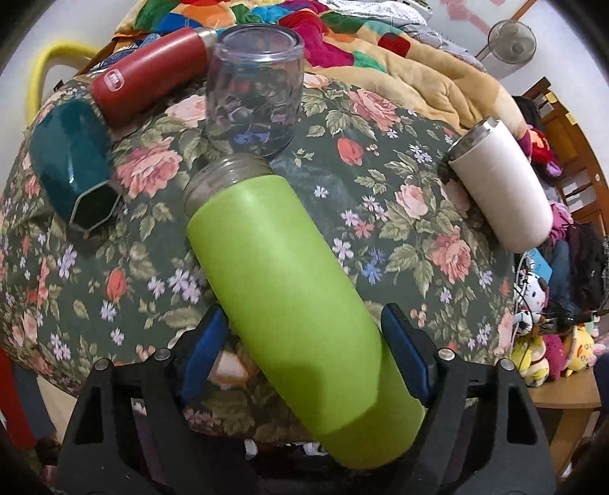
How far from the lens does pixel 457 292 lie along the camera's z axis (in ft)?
0.606

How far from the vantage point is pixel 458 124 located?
15.68 inches

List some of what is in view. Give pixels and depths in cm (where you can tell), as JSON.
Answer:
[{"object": "teal hexagonal cup", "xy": [72, 160]}, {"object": "red flask", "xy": [149, 76], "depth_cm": 12.3}, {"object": "white tumbler", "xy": [502, 190], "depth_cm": 16.2}, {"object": "clear glass", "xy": [255, 95]}, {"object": "floral bedspread", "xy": [380, 213], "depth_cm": 18.1}, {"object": "lime-green cup", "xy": [289, 281], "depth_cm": 9.2}]

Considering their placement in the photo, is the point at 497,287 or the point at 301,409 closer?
the point at 301,409

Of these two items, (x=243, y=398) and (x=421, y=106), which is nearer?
(x=243, y=398)

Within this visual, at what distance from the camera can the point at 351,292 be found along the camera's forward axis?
104mm

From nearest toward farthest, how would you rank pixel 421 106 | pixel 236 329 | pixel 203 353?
pixel 203 353
pixel 236 329
pixel 421 106

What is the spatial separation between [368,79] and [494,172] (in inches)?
11.97

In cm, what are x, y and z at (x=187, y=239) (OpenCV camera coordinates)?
(-8.0, -0.4, 14.4)

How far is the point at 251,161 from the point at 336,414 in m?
0.125

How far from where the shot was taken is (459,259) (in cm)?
19.3

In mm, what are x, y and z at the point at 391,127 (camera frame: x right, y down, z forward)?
(91, -123, 211)

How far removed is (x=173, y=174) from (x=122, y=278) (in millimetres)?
86

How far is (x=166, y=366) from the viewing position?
6.3cm

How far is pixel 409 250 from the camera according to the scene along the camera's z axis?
7.10 inches

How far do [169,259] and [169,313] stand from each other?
37 mm

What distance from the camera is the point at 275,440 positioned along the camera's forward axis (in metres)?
0.124

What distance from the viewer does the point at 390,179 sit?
19.2 cm
